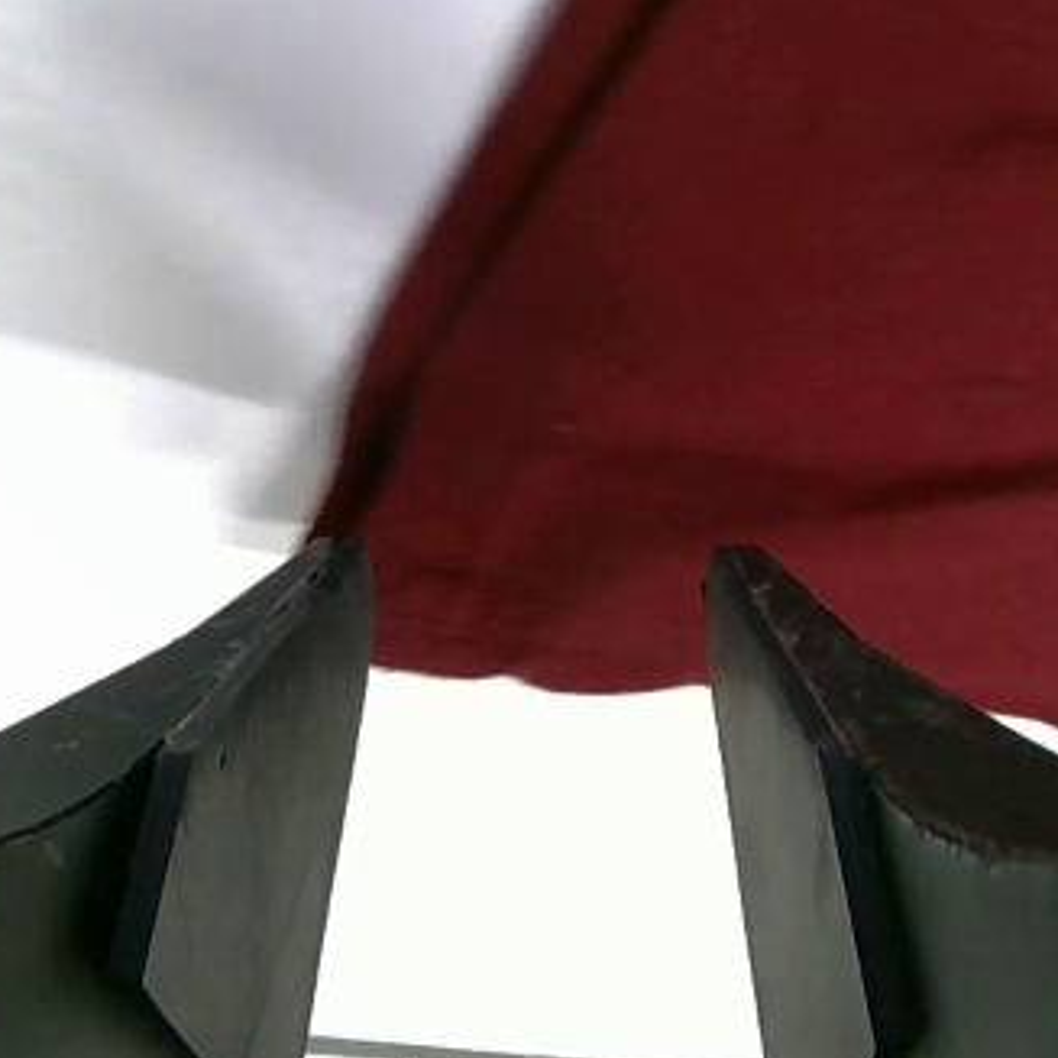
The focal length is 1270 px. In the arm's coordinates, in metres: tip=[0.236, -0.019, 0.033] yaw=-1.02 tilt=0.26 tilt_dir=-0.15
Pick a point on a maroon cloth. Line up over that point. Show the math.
Maroon cloth: pixel (1033, 198)
Where the gripper would land: (510, 438)
Gap right in the picture ≈ 0.066 m
Gap up in the picture ≈ 0.030 m
Picture right, in the arm's axes = (cos(yaw), sin(yaw)) = (cos(-1.02), sin(-1.02)) = (0.523, -0.852)
Picture up, in the arm's axes = (-sin(yaw), cos(yaw)) = (0.852, 0.523)
Move = gap right * picture right + gap up * picture up = 0.066 * (0.523, -0.852) + 0.030 * (0.852, 0.523) = (0.060, -0.041) m
New position = tip + move = (0.236, -0.019) + (0.060, -0.041) = (0.296, -0.060) m
Distance to move = sqrt(0.060^2 + (-0.041)^2) = 0.073 m
Lined up already (within 0.02 m)? 0.073 >= 0.02, so no
